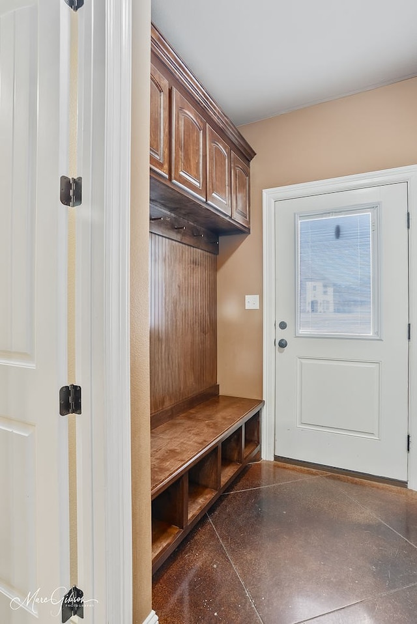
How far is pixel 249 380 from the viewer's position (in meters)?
2.80

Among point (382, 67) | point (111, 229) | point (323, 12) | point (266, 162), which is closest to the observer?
point (111, 229)

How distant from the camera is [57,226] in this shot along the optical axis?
40.0 inches

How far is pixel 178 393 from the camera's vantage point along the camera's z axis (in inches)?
94.0

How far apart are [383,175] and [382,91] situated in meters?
0.60

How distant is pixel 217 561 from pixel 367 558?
27.7 inches

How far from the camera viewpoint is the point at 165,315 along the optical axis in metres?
2.25

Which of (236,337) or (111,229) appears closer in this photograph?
(111,229)

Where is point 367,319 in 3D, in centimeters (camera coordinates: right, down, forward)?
(112, 5, 239)

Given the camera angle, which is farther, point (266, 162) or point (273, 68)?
point (266, 162)

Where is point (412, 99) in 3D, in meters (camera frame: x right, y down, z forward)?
(1.37, -1.43, 2.28)

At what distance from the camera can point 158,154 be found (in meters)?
1.64

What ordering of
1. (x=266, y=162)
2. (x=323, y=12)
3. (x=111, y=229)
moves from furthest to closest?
(x=266, y=162)
(x=323, y=12)
(x=111, y=229)

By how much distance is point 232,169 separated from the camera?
2.48 m

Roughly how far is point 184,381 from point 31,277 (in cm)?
155

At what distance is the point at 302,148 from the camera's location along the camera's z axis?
2607mm

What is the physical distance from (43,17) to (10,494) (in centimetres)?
153

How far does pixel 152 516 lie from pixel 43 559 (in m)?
0.75

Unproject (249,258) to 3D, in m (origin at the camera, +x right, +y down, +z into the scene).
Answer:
(0.34, -0.44, 2.79)

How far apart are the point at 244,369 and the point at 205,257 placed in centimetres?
98

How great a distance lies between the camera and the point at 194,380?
2.59 meters

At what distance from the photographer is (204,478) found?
2.03 m
